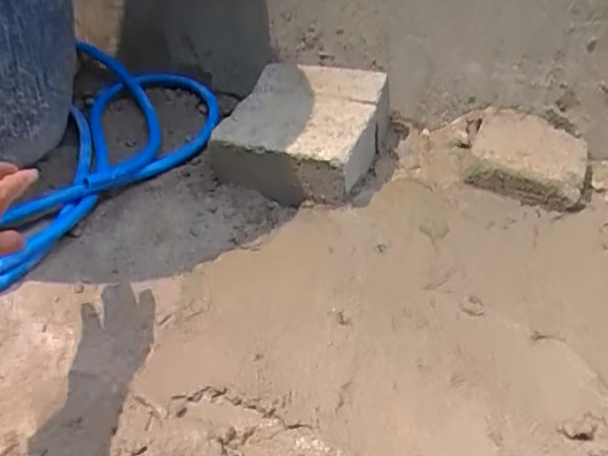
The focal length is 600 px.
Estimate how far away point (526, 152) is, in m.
0.815
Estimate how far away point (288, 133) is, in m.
0.836
